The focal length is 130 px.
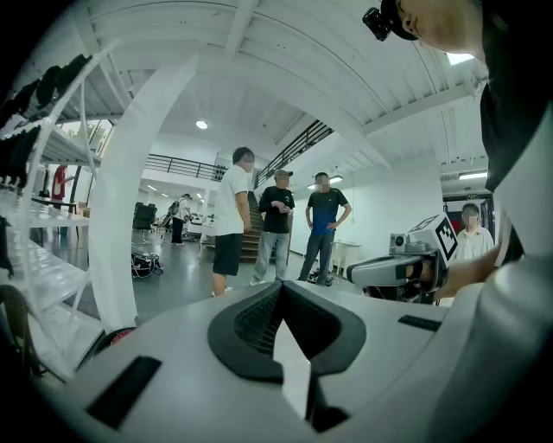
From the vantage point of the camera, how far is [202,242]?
234.5cm

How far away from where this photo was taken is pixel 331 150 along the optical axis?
211.2 centimetres

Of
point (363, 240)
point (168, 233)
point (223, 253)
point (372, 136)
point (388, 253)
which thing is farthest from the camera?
point (168, 233)

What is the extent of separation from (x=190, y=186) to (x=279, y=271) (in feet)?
16.155

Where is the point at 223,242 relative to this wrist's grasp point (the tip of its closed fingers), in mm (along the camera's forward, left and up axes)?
(943, 460, -146)

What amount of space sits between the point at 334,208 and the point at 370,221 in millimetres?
1555

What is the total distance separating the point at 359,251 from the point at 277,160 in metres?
3.880

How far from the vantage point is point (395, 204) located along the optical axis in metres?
2.039

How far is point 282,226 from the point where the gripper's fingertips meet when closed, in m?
1.473

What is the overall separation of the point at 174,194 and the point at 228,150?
2.878 m

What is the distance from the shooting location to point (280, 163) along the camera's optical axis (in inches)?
167.25

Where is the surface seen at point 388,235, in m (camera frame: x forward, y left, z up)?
(2.101, -2.181, -0.326)

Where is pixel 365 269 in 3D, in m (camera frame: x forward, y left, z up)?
(0.137, -0.108, -0.062)

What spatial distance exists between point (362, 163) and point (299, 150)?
162.5 cm

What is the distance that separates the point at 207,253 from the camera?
2.761 m

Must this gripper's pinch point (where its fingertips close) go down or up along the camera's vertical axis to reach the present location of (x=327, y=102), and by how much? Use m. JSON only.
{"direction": "up", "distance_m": 1.399}

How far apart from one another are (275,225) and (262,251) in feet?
1.198

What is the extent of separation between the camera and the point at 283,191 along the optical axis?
1.638m

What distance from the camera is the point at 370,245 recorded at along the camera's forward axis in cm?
239.5

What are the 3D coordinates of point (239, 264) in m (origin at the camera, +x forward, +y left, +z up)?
(2.424, 0.722, -0.881)

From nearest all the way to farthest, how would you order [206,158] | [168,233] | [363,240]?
[363,240], [168,233], [206,158]

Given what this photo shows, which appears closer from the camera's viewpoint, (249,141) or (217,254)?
(217,254)

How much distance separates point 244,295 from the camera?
0.255 ft

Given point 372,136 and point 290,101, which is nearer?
point 290,101

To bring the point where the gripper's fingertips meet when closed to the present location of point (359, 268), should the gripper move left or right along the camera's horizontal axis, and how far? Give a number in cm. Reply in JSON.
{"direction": "right", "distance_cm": 9.5}

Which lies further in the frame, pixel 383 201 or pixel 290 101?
pixel 383 201

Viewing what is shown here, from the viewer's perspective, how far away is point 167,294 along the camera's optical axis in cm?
104.6
